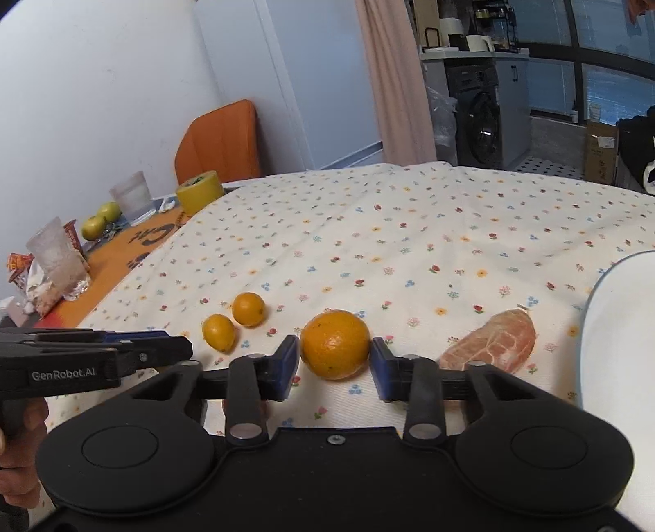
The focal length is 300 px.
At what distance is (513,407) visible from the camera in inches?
2.30

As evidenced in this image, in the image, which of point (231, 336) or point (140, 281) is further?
point (140, 281)

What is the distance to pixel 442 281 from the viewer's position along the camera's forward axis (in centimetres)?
20.9

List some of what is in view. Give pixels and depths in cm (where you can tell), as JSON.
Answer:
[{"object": "peeled segment", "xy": [498, 340], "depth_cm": 14.0}, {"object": "big orange", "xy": [335, 345], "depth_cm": 13.6}, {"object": "white plate", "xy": [614, 327]}]

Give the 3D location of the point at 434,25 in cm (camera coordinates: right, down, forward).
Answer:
(49.8, -125.6, 113.4)

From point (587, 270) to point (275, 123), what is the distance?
0.984 m

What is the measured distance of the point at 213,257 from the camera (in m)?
0.327

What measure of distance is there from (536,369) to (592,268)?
0.111m

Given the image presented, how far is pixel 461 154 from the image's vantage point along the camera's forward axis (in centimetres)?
142.3

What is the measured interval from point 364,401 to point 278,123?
0.971 meters

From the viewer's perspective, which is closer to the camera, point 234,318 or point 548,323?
point 548,323

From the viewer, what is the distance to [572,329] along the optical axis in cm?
14.3

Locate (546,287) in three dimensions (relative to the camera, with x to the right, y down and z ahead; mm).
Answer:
(141, 11, 171)

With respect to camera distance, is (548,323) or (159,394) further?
(548,323)

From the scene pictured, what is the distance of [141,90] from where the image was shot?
0.895 m

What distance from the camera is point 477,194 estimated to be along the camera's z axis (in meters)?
0.301

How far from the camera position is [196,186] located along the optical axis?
0.445 meters

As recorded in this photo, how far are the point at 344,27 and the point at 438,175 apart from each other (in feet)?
2.772
